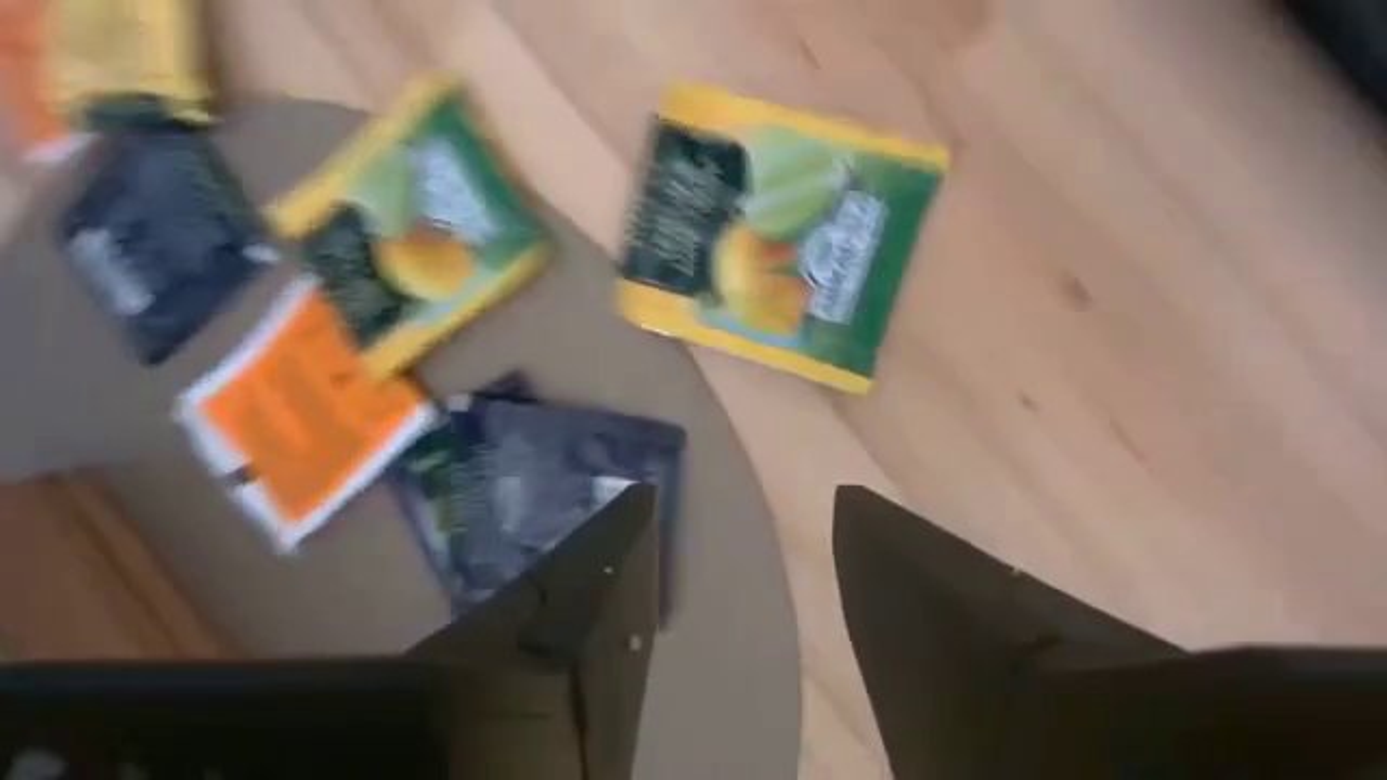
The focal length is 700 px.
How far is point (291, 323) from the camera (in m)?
0.232
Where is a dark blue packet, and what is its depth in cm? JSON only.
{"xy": [165, 237], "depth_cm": 23.8}
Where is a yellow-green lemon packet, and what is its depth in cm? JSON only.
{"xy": [783, 196], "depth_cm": 18.1}
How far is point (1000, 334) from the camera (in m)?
0.178
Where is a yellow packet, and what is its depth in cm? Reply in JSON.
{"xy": [126, 76], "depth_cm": 22.4}
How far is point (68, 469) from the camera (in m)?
0.280
